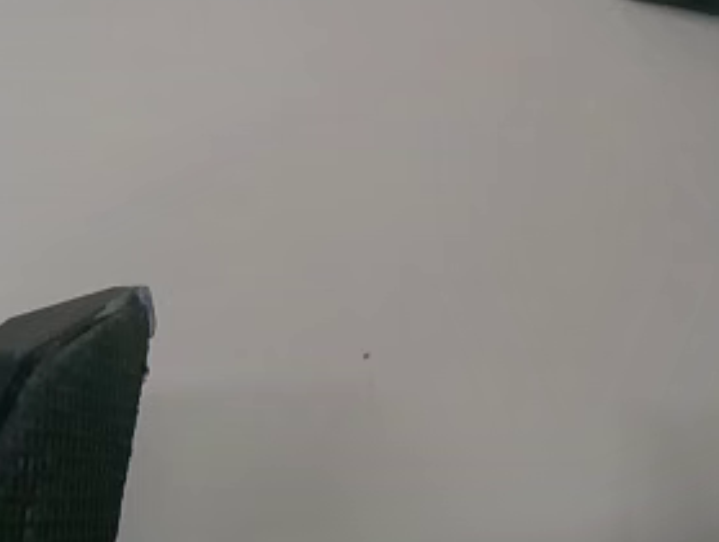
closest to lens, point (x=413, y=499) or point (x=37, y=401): point (x=37, y=401)
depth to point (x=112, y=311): 9 cm
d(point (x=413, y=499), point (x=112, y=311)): 5 cm
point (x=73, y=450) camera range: 8 cm
